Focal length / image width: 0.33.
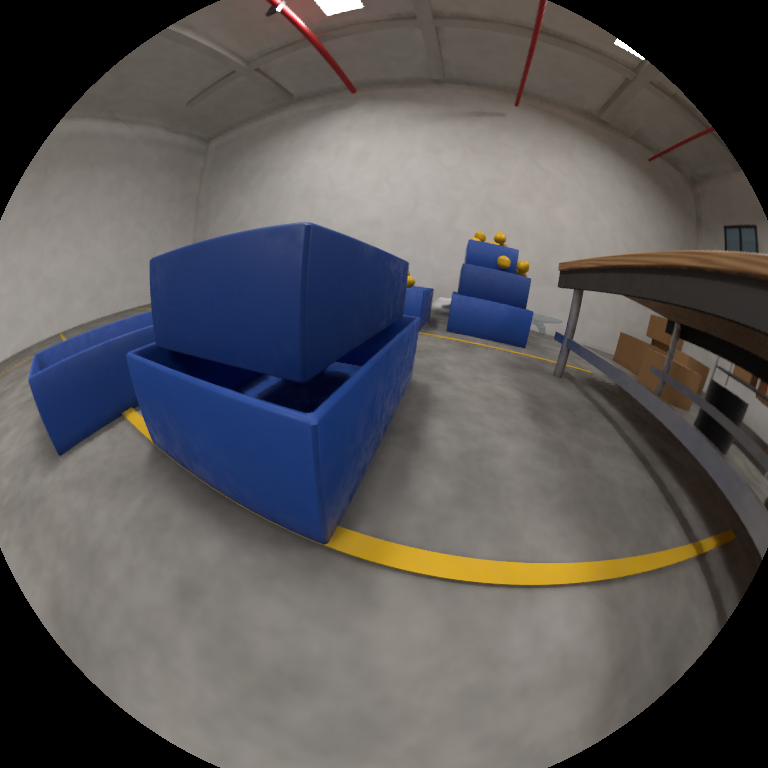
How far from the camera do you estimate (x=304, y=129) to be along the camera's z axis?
9.772 ft

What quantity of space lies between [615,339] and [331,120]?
21.782 feet

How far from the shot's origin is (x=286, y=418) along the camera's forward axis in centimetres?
27.3

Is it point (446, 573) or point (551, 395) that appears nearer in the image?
point (446, 573)

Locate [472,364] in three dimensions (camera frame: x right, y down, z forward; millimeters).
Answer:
(525, -116, 1429)

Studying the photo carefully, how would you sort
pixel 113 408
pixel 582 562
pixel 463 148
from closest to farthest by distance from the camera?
pixel 582 562 → pixel 113 408 → pixel 463 148

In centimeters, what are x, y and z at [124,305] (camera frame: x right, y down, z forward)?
(-574.8, -173.9, 323.0)

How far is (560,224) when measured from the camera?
272.8cm

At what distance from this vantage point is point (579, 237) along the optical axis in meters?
2.695

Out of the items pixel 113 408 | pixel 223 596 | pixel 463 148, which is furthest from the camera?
pixel 463 148

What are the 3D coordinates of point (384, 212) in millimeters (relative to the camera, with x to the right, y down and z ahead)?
(8, -2804, 3456)

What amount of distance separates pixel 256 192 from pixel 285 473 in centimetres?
597.5

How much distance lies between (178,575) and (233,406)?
0.343 m

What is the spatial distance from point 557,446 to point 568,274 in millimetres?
1203

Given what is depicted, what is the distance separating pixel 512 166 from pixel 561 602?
482.1cm

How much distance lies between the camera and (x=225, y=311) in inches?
13.14

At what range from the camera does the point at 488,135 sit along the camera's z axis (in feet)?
7.900

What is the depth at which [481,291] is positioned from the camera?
6.794 feet

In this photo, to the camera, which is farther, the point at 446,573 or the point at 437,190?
the point at 437,190

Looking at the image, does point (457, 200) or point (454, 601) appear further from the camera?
point (457, 200)

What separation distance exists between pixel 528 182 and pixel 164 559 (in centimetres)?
501.1

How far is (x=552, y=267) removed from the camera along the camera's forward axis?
306.1 cm

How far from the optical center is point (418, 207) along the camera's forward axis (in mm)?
3293
